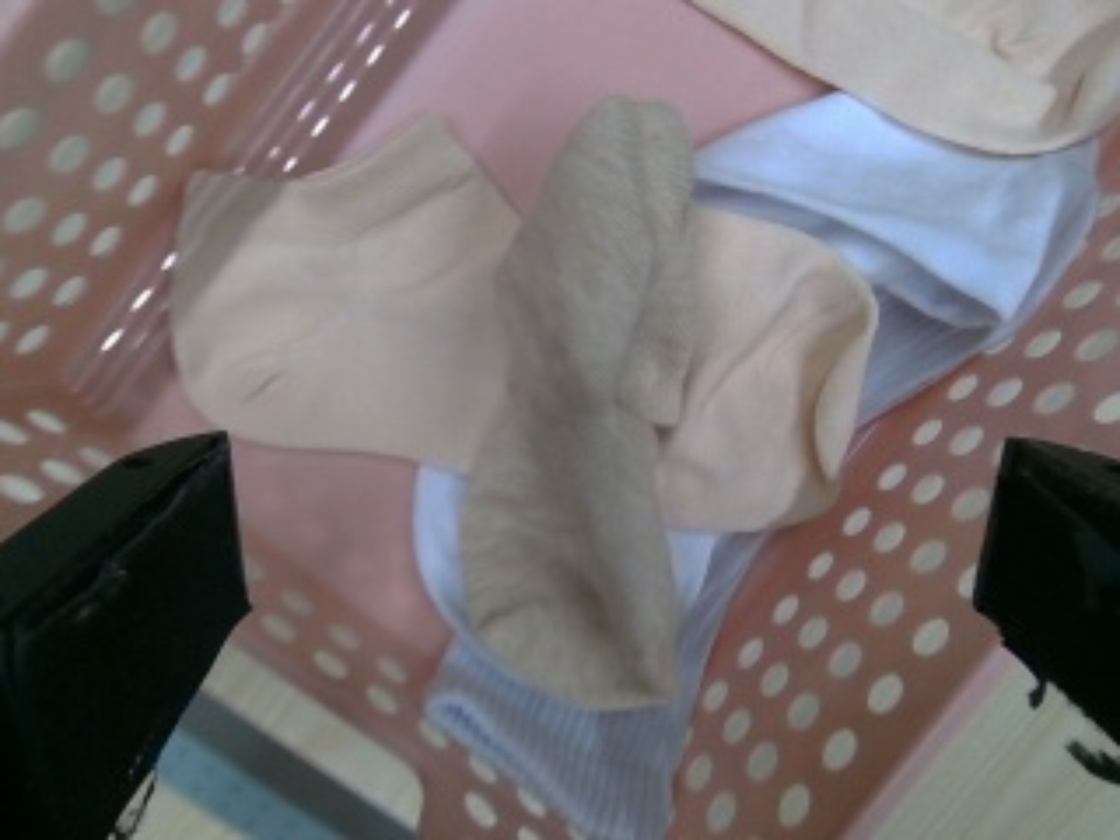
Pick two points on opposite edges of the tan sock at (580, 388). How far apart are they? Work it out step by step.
True size ≈ 14.2 cm
Edge pixels: (565, 696), (595, 106)
Apparent size = √((595 − 565)² + (696 − 106)²) = 591 px
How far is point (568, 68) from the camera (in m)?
0.209
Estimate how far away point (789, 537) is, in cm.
22.2
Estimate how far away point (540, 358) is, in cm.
16.7
